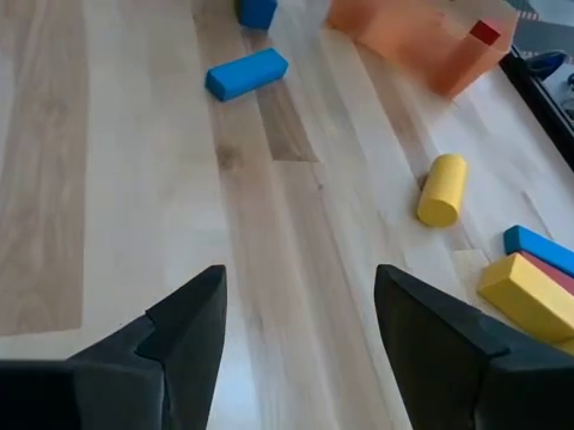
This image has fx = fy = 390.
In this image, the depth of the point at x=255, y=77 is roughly 32.2 centimetres.
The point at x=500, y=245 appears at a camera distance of 34.1 centimetres.
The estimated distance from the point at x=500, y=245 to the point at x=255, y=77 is 25.2 centimetres.
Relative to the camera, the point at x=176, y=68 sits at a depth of 31.5 centimetres.
